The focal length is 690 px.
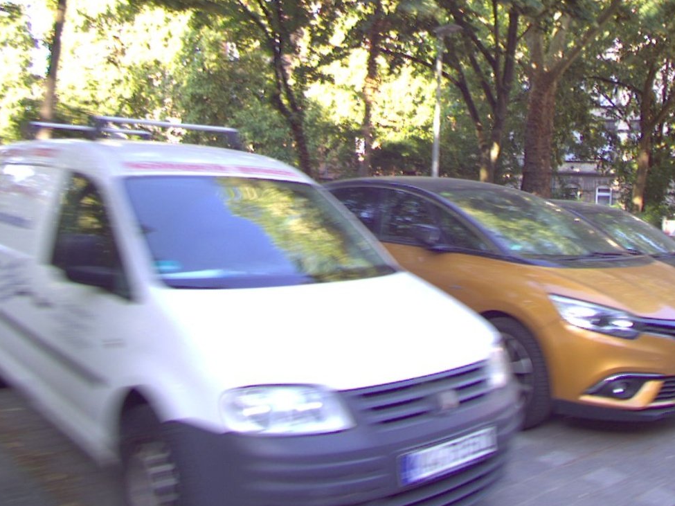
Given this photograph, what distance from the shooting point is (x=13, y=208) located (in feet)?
15.1

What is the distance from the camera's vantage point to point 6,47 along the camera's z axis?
4633 cm

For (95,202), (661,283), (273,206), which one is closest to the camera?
(95,202)

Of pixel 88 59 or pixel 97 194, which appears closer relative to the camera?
pixel 97 194

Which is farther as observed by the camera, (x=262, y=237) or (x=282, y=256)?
(x=262, y=237)

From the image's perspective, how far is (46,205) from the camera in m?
4.05

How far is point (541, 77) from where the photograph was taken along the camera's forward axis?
65.9 feet

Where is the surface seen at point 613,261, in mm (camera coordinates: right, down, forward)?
(1889, 46, 4687)

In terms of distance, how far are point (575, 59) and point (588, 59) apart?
4.28ft

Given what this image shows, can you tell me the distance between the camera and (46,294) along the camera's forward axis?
379cm

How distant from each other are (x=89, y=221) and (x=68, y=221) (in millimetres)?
330

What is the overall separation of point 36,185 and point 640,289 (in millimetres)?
3870

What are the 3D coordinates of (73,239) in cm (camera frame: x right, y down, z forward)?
(-139, -8, 364)

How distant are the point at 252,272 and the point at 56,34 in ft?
28.3

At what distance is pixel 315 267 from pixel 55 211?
155 centimetres

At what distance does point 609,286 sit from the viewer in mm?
4342

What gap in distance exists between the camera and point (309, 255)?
12.4ft

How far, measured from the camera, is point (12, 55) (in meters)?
43.5

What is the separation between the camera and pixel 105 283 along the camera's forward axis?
3295mm

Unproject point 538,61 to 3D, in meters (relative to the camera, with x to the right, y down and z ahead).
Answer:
(5.99, -5.54, 20.06)

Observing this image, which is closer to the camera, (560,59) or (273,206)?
(273,206)

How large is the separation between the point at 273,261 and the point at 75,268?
3.21ft

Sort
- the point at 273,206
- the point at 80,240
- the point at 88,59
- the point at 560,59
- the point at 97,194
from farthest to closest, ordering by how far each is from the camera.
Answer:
the point at 88,59
the point at 560,59
the point at 273,206
the point at 97,194
the point at 80,240
